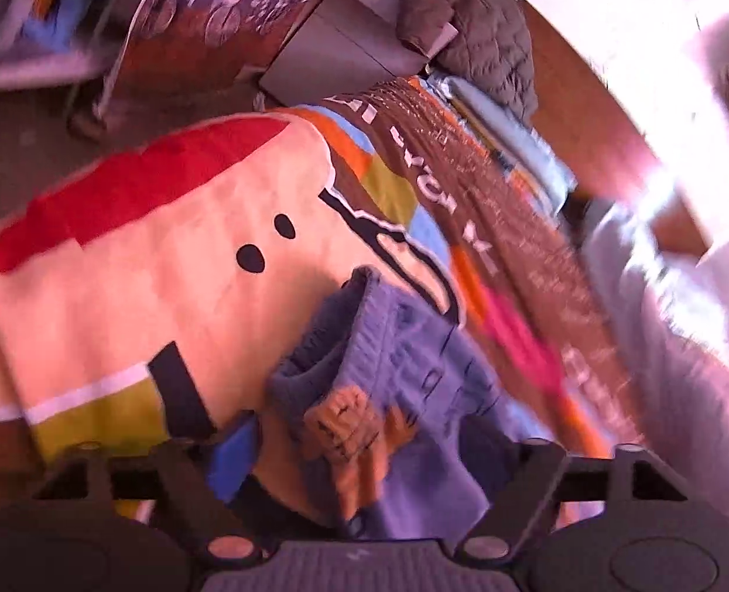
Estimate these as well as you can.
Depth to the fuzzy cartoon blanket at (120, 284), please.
118 millimeters
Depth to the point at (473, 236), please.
515 millimeters
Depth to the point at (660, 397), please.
750 millimeters
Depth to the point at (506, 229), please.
708 millimeters
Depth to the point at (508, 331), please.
419 millimeters
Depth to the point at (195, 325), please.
136 millimeters
